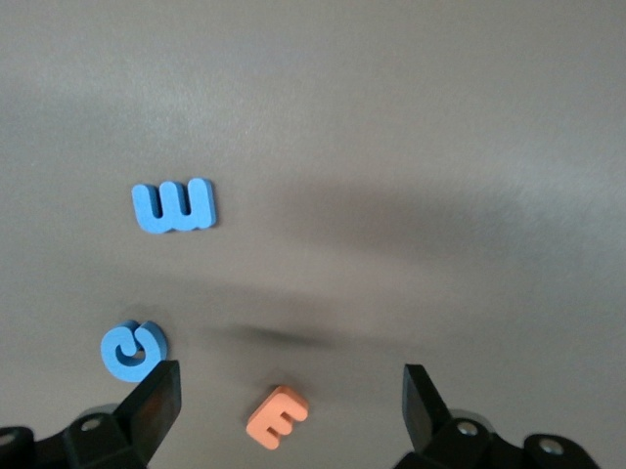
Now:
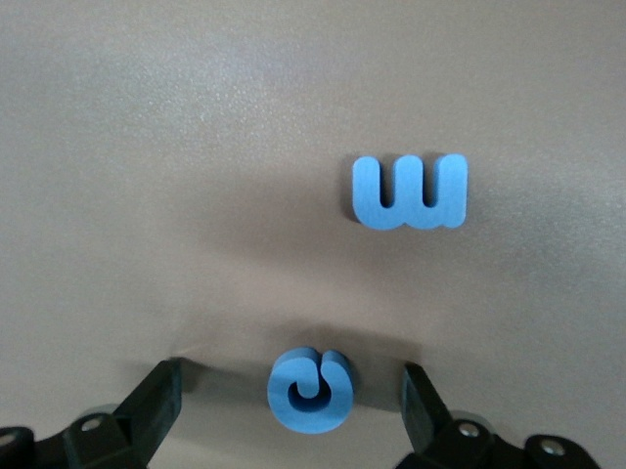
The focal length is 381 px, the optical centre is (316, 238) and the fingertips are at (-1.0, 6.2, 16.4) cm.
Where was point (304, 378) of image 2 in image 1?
[124, 341]
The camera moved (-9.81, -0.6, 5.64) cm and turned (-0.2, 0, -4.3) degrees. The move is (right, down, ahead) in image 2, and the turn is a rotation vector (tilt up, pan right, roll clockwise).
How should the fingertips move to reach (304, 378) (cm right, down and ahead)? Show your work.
Same point in image 1: (124, 341)
Lens distortion: small
With the camera's turn undone = (124, 341) rotated by (0.2, 0, 4.3) degrees = (117, 325)
Disparity in x = 117 - 304 = -187 px
Pixels from centre = 117 - 316 = -199 px
Depth = (focal length * move right - pixels from centre * move ahead) / disparity = (381 * (-9.81) - (-199) * 5.64) / (-187) = (-3737.61 - (-1122.36)) / (-187) = -2615.25 / (-187) = 14.0 cm
Right of the camera = (x - centre x) * depth / focal length = (304 - 316) * 14.0 / 381 = -0.4 cm
Down from the camera = (y - centre y) * depth / focal length = (378 - 238) * 14.0 / 381 = 5.1 cm
Offset = (right, down, depth) - fingertips = (-0.4, 5.1, 14.0) - (-1.0, 6.2, 16.4) = (0.6, -1.1, -2.4) cm
If I closed now, would that point be between the fingertips? maybe
